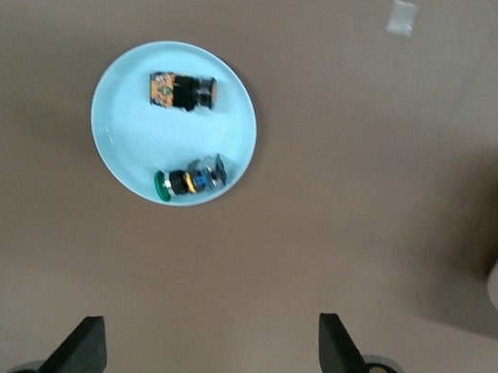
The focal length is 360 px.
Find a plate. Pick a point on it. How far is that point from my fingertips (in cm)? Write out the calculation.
Where the fingertips would meet: at (214, 321), depth ≈ 16.4 cm
Plate: at (142, 138), depth ≈ 42.6 cm
Ahead = object depth − fingertip depth = 42.6 − 16.4 = 26.2 cm
Right of the fingertips ≈ -10.1 cm
Down from the fingertips ≈ -11.7 cm
Straight-line distance = √(ahead² + right² + down²) = √(26.2² + (-10.1)² + (-11.7)²) = 30.4 cm
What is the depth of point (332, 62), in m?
0.388
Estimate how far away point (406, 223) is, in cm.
45.2
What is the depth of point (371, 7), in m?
0.367
